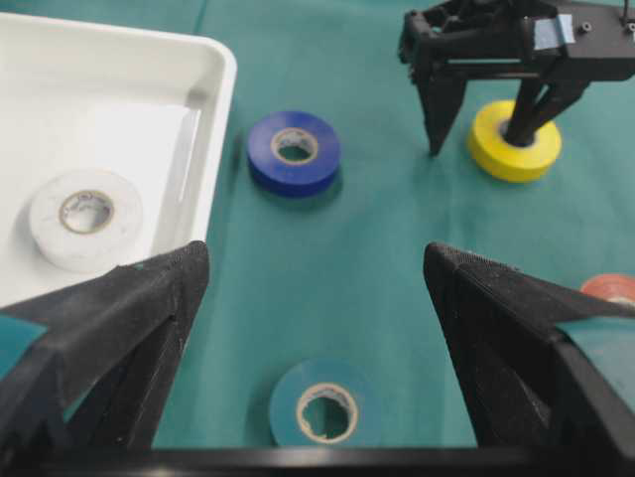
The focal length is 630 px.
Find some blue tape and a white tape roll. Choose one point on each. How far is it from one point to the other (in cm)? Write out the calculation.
Blue tape: pixel (283, 178), depth ≈ 47.7 cm
White tape roll: pixel (86, 214), depth ≈ 45.3 cm
Difference in the image plane ≈ 14.3 cm
Depth difference = 47.7 - 45.3 = 2.4 cm
Straight-line distance = sqrt(difference in the image plane^2 + depth difference^2) = sqrt(14.3^2 + 2.4^2) = 14.5 cm
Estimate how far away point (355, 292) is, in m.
0.454
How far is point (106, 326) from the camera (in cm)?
10.7
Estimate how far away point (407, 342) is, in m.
0.438
